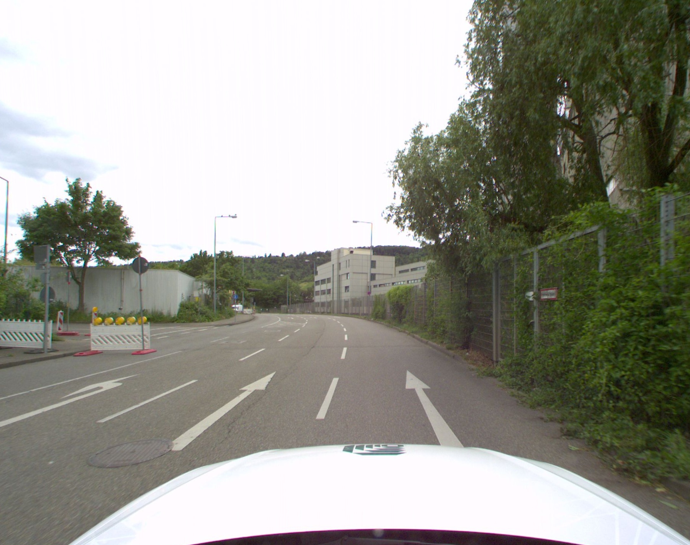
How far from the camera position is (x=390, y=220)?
11059 millimetres

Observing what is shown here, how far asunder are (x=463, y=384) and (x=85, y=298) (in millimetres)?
36224

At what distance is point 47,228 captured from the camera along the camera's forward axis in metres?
29.1

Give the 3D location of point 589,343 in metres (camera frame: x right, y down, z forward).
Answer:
(2.94, 0.83, 4.21)

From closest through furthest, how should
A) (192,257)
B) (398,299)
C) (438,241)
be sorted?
(438,241) < (398,299) < (192,257)

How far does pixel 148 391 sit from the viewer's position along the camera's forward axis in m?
6.95

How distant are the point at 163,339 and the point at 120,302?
17.8 m

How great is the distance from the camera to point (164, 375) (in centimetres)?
849

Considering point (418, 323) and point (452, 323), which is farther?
point (418, 323)

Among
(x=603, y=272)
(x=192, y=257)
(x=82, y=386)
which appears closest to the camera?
(x=603, y=272)

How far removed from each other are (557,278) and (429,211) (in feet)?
14.9

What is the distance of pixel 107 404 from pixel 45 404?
3.44 ft

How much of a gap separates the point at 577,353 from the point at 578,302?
2.92 ft

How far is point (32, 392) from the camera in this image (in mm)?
7178

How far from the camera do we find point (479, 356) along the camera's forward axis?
9.54 meters

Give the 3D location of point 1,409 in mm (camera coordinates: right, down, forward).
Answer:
(-5269, 2110, 5967)

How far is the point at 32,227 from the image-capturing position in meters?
29.8

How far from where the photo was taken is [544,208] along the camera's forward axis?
9.03 metres

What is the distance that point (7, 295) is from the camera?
49.7 ft

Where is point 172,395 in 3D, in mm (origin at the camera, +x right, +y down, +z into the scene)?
(-2996, 2142, 6594)

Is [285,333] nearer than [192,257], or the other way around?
[285,333]

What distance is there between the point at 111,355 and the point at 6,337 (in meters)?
4.86

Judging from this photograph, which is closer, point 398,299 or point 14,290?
point 14,290
